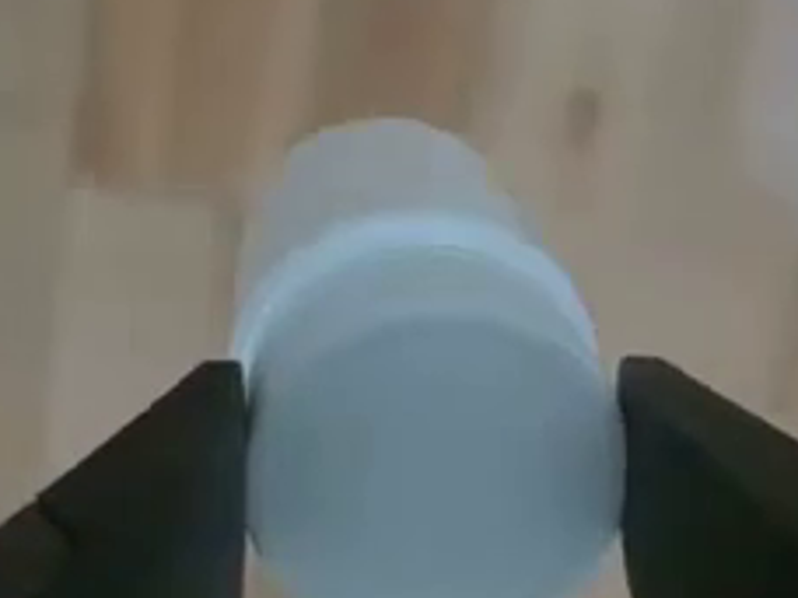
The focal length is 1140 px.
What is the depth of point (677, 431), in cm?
8.7
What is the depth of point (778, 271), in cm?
24.3
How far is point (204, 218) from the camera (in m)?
0.236
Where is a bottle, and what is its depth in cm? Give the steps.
Location: (421, 407)
Edge pixels: (250, 398), (599, 365)
Size in the image = √((599 − 250)² + (398 − 365)²) = 351 px
Real size ≈ 3.0 cm
Distance = focal length × real size ÷ size in the image = 1140 × 3.0 ÷ 351 = 9.7 cm
